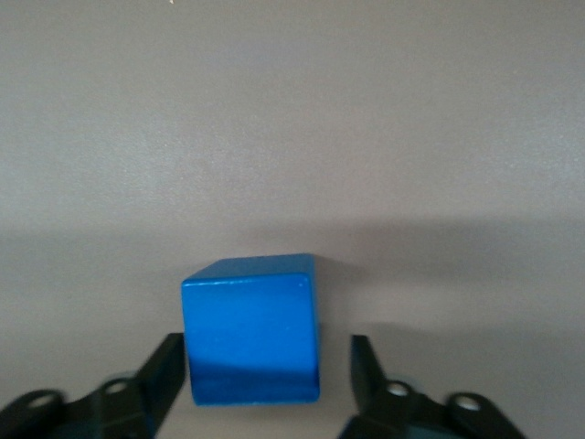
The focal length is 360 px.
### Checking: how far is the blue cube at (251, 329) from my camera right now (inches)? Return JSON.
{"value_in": 4.9}

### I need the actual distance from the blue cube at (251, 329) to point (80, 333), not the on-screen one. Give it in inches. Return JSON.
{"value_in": 4.6}

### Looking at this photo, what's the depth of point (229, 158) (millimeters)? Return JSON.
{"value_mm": 175}

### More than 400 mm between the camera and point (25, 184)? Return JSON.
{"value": false}

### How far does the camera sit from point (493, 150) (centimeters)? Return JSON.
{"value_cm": 16.5}

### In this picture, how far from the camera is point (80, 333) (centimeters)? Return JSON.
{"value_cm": 18.5}

